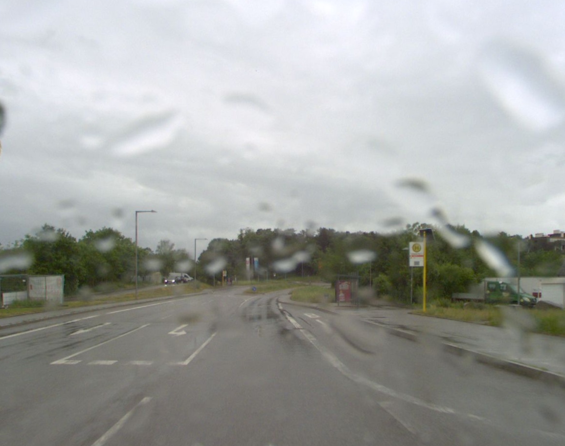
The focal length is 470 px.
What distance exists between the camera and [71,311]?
74.2ft

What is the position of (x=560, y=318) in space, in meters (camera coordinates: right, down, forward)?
(7.66, 2.66, 13.30)

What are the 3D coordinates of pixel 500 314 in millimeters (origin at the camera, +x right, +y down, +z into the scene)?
(7524, 3192, 16580)

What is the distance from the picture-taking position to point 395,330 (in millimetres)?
14569

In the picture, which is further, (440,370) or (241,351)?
(241,351)

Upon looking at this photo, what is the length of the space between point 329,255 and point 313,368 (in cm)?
7212

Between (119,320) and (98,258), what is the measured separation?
41.4 meters

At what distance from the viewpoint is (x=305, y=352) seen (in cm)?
1007

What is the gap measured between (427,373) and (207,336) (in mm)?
7355

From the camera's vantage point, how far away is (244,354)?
9.83 meters

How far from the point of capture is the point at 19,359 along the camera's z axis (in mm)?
8922

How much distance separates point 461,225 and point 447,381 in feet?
214

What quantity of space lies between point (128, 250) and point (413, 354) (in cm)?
6611

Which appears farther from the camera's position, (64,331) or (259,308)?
(259,308)

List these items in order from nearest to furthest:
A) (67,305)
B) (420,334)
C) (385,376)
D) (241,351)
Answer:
(385,376) → (241,351) → (420,334) → (67,305)

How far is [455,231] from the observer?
6710cm

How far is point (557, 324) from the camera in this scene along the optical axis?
13.1 metres

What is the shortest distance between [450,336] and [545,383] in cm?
473

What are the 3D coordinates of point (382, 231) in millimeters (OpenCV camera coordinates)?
(12312, 1263, 60104)

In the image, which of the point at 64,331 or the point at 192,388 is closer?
the point at 192,388

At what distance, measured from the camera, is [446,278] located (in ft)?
130

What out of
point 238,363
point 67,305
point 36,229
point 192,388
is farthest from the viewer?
point 36,229

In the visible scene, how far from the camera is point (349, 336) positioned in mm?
13363
